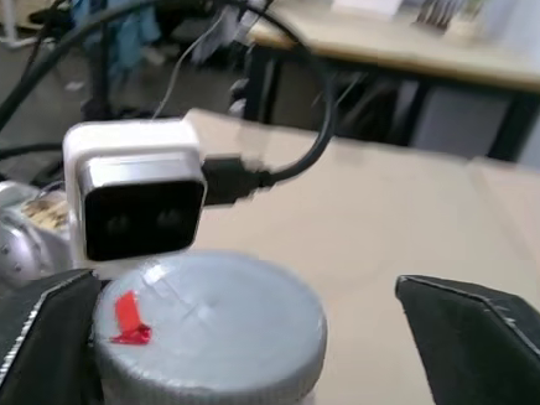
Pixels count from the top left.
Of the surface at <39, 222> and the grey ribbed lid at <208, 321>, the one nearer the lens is the grey ribbed lid at <208, 321>.
